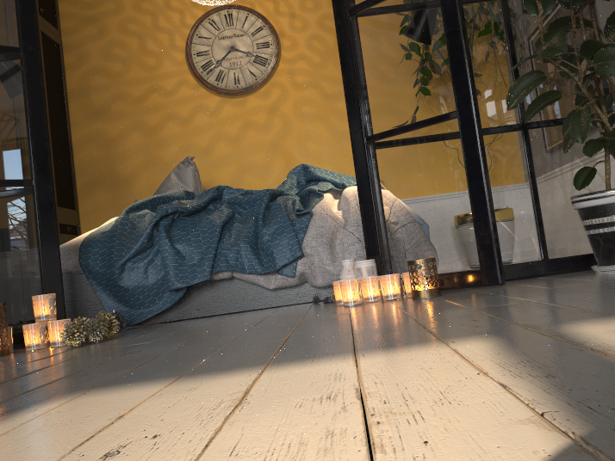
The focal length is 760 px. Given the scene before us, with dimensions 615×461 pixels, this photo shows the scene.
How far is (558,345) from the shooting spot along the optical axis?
1103mm

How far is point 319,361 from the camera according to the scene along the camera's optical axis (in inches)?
52.1

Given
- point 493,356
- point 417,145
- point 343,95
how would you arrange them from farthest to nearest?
point 343,95, point 417,145, point 493,356

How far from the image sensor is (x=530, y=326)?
1.39 metres

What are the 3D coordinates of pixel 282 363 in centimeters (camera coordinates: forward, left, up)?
(138, 4, -24)

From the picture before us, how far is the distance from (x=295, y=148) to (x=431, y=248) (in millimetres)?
3079

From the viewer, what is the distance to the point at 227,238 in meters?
3.64

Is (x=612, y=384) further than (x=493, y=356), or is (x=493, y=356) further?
(x=493, y=356)

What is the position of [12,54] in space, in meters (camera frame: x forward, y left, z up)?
(3.19, 1.21, 0.73)

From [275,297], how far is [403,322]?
73.9 inches

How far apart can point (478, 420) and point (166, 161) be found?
541 centimetres

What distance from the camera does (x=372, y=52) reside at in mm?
3095

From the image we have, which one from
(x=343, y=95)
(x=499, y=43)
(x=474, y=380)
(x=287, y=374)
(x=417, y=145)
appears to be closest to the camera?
(x=474, y=380)

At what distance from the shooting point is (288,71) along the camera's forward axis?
5909mm

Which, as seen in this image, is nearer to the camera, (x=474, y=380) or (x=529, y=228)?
(x=474, y=380)

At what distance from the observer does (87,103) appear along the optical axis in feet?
19.6

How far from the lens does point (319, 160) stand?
19.3ft

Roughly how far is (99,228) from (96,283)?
0.35 metres

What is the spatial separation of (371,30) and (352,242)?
3.22ft

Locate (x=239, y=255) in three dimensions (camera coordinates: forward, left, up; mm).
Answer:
(3569, 310, -116)

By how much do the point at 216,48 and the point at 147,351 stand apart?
13.7 ft

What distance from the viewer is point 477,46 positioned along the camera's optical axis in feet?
10.5
